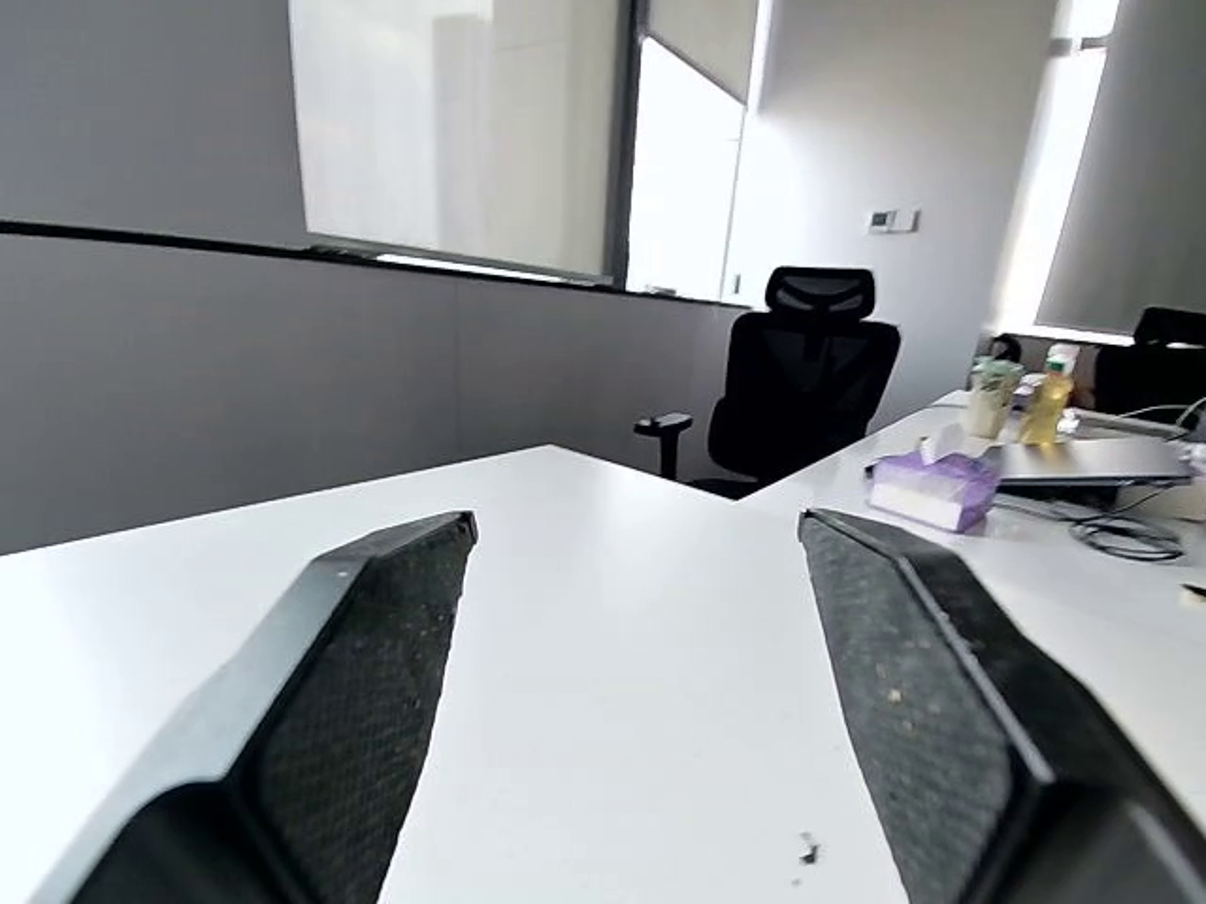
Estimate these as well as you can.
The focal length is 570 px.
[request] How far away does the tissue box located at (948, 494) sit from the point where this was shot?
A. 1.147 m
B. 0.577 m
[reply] B
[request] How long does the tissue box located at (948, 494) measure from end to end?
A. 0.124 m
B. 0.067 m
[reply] A
